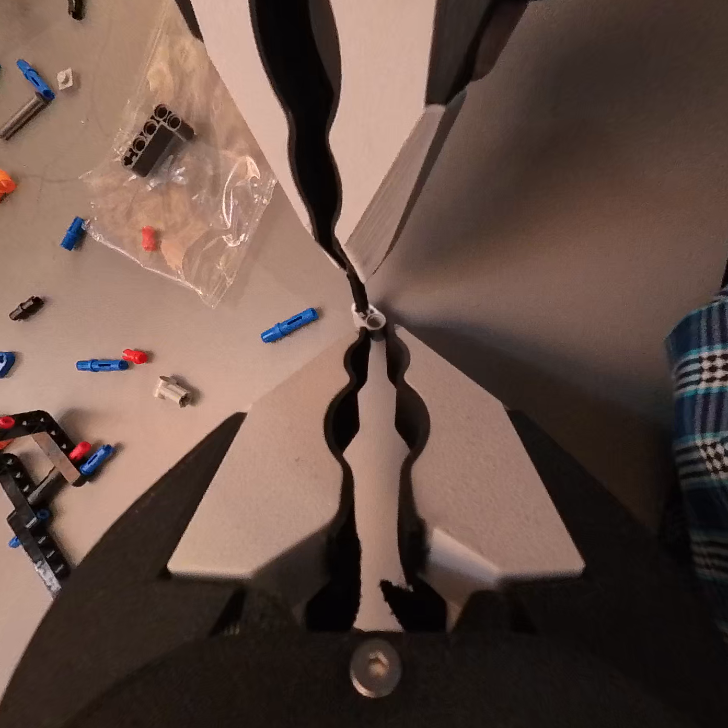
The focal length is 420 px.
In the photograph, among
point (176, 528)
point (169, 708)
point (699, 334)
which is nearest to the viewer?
point (169, 708)

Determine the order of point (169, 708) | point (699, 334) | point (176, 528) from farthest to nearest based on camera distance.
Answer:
point (699, 334) → point (176, 528) → point (169, 708)

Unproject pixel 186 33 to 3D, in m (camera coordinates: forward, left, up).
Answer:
(0.187, 0.075, 0.141)

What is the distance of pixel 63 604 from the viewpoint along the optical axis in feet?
0.197

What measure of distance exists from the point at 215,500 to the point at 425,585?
0.105m

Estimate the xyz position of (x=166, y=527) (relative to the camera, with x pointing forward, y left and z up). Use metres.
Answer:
(0.070, 0.032, -0.027)

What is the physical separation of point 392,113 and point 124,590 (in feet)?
0.299

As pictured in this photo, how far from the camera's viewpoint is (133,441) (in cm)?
19.1

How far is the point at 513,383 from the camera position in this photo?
14.4cm

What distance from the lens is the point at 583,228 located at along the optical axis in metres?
0.139

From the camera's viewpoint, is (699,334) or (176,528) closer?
(176,528)

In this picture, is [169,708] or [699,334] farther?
[699,334]

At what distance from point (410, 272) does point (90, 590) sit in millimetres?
129

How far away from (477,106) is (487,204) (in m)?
0.035

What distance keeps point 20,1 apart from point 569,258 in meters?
0.289

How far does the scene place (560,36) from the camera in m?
0.143

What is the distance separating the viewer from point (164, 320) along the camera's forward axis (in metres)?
0.188

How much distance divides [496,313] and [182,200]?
0.457 ft

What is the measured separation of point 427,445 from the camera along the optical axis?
0.279 feet

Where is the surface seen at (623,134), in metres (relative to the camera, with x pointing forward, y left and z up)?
(0.136, -0.085, 0.075)

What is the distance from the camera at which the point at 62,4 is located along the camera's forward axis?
21.1 centimetres

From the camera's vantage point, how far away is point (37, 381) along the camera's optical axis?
0.684ft
